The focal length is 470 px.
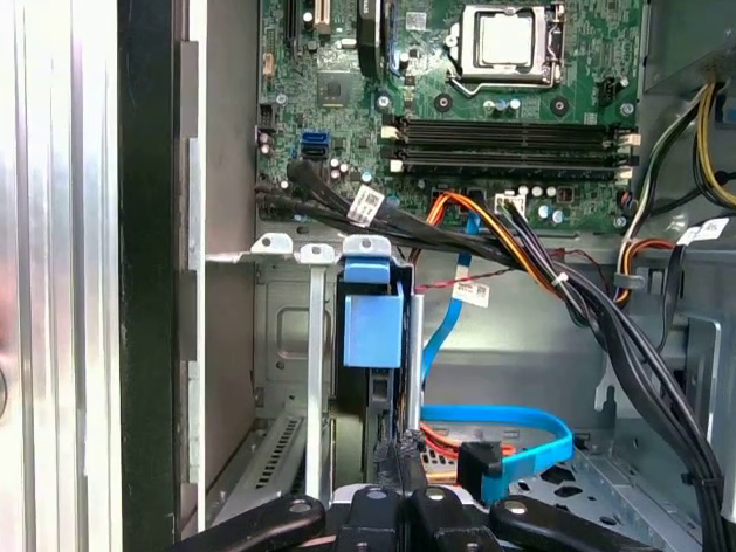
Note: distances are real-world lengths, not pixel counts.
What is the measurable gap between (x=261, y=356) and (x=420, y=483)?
215 millimetres

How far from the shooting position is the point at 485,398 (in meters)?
0.331

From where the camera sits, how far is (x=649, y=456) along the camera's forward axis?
0.904 feet

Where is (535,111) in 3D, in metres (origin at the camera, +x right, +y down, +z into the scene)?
(0.108, -0.106, 0.299)

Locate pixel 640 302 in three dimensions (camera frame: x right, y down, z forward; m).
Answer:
(0.161, 0.016, 0.271)

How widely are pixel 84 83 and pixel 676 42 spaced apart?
1.269ft

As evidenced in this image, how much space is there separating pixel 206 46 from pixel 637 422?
0.313 m

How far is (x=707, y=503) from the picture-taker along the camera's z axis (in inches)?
7.58

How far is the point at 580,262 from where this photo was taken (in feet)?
1.027

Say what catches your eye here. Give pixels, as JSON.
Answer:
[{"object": "blue data cable", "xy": [509, 414]}]

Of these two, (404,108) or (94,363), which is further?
(94,363)

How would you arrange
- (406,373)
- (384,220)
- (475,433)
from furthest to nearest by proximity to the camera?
(475,433) → (384,220) → (406,373)

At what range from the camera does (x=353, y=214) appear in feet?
0.792

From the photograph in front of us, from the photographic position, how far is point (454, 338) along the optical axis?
0.329 metres

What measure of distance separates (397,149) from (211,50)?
12.3 centimetres

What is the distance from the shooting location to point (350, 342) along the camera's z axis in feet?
0.556

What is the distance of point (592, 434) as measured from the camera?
0.327 meters

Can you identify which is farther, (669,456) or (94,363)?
(94,363)
